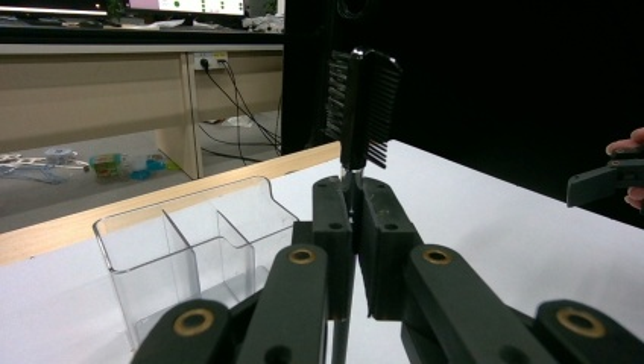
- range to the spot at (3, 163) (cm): 185.3
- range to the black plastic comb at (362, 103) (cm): 9.4
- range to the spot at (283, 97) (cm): 156.7
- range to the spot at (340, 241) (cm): 8.1
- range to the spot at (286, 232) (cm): 24.9
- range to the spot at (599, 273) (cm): 35.5
